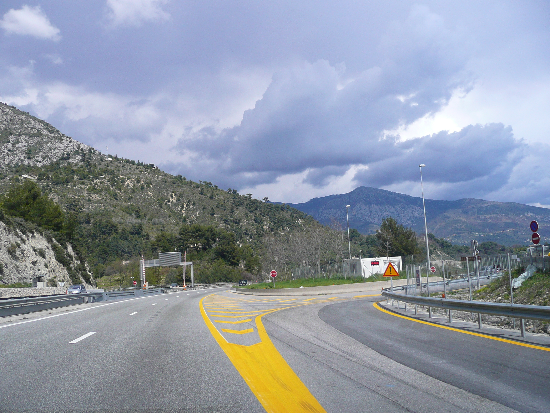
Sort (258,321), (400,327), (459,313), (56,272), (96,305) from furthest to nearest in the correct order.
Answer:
(56,272), (96,305), (459,313), (258,321), (400,327)

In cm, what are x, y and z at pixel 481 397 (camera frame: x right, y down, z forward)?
(248, 229, 507)

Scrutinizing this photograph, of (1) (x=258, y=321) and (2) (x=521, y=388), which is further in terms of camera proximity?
(1) (x=258, y=321)

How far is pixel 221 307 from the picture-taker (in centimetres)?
2135

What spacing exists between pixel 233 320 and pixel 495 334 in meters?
8.09

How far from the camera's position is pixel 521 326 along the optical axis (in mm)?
9618

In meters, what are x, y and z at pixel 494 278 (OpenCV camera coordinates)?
(13.46, 4.39, 25.96)

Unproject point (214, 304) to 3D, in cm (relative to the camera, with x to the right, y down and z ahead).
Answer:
(-353, 567, 2423)

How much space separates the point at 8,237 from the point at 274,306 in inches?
1495

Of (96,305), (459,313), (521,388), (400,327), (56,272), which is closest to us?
(521,388)

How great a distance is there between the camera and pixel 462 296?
2327 cm

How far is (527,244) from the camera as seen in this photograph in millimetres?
26859

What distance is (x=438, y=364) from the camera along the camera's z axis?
22.6 ft

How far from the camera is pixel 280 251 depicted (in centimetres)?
7709

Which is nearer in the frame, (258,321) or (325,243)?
(258,321)

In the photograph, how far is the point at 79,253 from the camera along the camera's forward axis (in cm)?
6547

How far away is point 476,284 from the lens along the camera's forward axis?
2830cm

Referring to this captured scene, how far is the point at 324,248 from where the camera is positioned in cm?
6782

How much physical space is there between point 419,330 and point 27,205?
6247 cm

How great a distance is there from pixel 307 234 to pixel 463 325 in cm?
6046

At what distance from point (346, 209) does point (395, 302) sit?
37.9m

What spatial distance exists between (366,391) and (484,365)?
8.51 feet

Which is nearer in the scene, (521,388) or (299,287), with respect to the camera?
(521,388)
